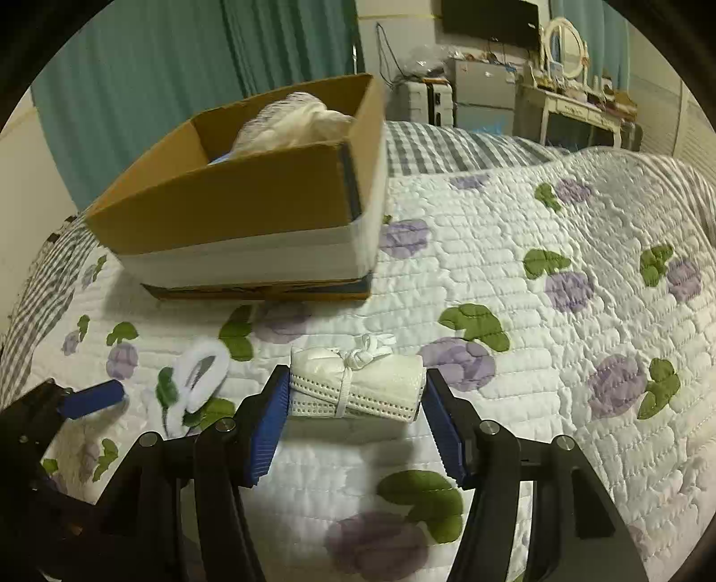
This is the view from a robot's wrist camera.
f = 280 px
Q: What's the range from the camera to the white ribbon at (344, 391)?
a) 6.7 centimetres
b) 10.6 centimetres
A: b
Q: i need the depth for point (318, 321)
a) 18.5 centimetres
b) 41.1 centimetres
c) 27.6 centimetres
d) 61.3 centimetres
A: a
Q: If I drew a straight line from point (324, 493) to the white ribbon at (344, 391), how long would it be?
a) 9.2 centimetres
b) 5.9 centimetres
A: b
